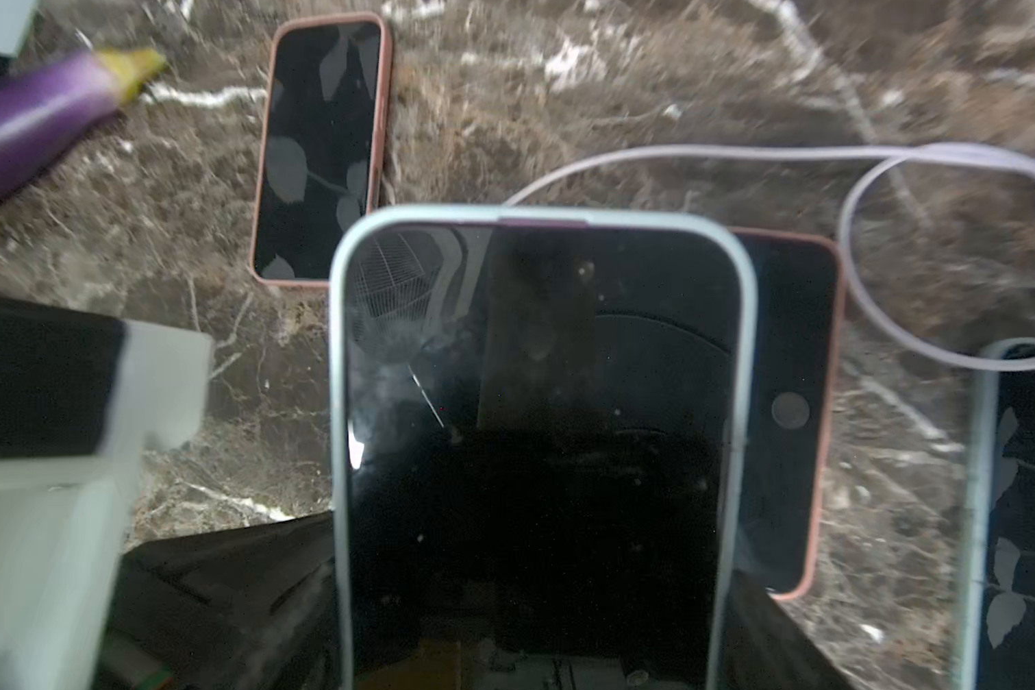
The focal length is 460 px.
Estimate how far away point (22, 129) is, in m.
0.28
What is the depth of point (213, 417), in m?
0.27
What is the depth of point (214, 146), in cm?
29.1
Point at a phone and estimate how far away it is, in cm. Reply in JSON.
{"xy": [326, 105], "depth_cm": 27.6}
